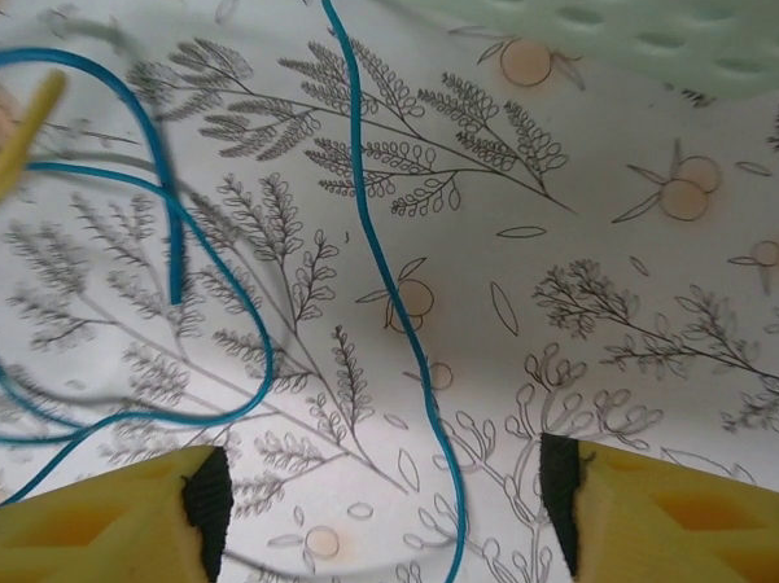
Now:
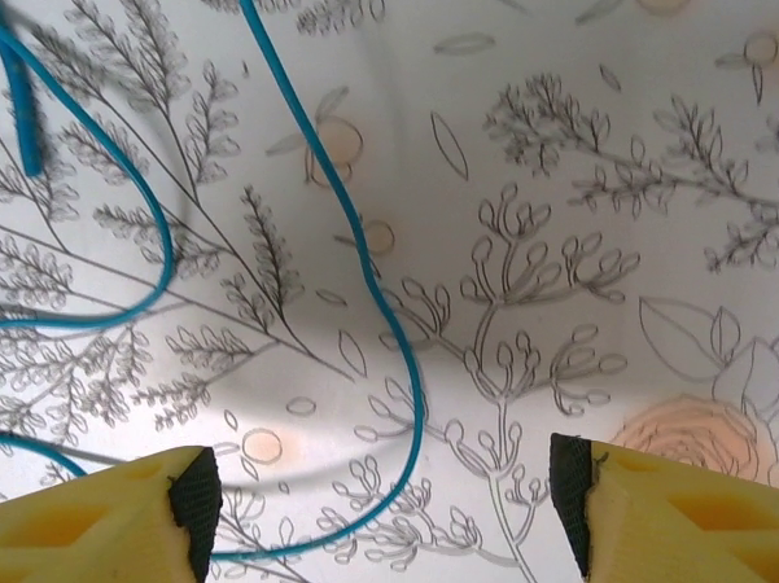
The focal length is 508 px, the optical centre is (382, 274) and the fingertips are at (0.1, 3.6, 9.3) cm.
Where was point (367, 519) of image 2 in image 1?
out of view
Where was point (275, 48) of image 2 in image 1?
[372, 223]
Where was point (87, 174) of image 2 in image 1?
[213, 304]
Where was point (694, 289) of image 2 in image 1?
[711, 445]
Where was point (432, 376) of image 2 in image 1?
[475, 497]
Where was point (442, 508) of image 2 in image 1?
out of view
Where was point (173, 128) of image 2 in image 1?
[284, 276]
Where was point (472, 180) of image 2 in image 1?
[521, 337]
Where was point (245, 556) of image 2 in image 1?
out of view
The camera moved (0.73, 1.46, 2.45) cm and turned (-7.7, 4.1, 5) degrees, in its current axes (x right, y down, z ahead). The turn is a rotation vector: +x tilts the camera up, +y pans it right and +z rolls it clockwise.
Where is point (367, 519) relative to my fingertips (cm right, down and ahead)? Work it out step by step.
In image 1: out of view, so can't triangulate
Depth ≈ 12.0 cm
Right of the camera = (x − centre x) × depth / focal length = (367 − 382) × 12.0 / 508 = -0.4 cm
Down from the camera = (y − centre y) × depth / focal length = (519 − 274) × 12.0 / 508 = 5.8 cm
From the fingertips = (right, down, depth) − fingertips = (-0.4, 5.8, 12.0) − (0.1, 3.6, 9.3) = (-0.5, 2.2, 2.7) cm
Between the fingers? no
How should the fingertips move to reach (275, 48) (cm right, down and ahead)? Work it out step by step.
In image 1: (372, 223)
Lens distortion: small
Corrected for the turn = (372, 223) rotated by (7.7, -4.1, -5) degrees = (327, 155)
Disparity in y = 155 − 48 = 107 px
Pixels from centre = 155 − 274 = -119 px
Depth = (focal length × move down − pixels from centre × move ahead) / disparity = (508 × 1.46 − (-119) × 2.45) / 107 = (741.68 − (-291.55)) / 107 = 1033.23 / 107 = 9.7 cm
Right of the camera = (x − centre x) × depth / focal length = (275 − 382) × 9.7 / 508 = -2.0 cm
Down from the camera = (y − centre y) × depth / focal length = (48 − 274) × 9.7 / 508 = -4.3 cm
From the fingertips = (right, down, depth) − fingertips = (-2.0, -4.3, 9.7) − (0.1, 3.6, 9.3) = (-2.1, -7.9, 0.4) cm
Between the fingers? no
